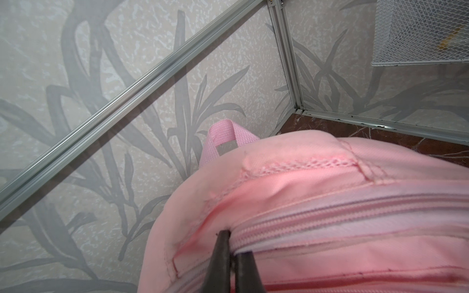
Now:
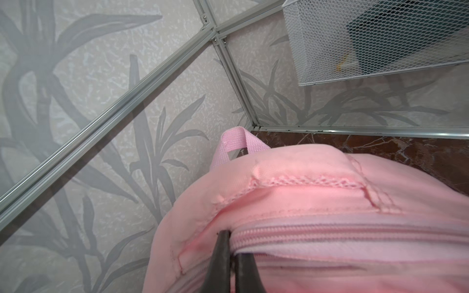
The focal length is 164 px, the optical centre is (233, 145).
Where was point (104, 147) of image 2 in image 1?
[146, 108]
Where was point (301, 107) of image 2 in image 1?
[361, 94]
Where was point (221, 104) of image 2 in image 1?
[265, 79]
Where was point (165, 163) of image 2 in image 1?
[200, 134]
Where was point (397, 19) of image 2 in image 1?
out of view
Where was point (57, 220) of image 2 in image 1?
[103, 170]
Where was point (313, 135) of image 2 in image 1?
[370, 131]
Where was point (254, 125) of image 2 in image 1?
[297, 108]
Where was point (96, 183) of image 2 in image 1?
[137, 142]
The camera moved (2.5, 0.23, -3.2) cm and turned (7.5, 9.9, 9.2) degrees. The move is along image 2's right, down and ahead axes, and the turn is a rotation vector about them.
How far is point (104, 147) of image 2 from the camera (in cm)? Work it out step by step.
Same point in image 1: (146, 108)
Lens distortion: small
Corrected for the turn = (146, 108) rotated by (-7.5, -9.9, -9.2) degrees = (104, 145)
Disparity in y = 145 - 147 = -2 px, too small to triangulate
Estimated depth ≈ 36.3 cm
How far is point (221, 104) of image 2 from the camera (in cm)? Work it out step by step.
Same point in image 1: (265, 79)
Lens distortion: small
Corrected for the turn = (265, 79) rotated by (-7.5, -9.9, -9.2) degrees = (227, 102)
Disparity in x = 227 - 221 = 6 px, too small to triangulate
Estimated depth ≈ 63.5 cm
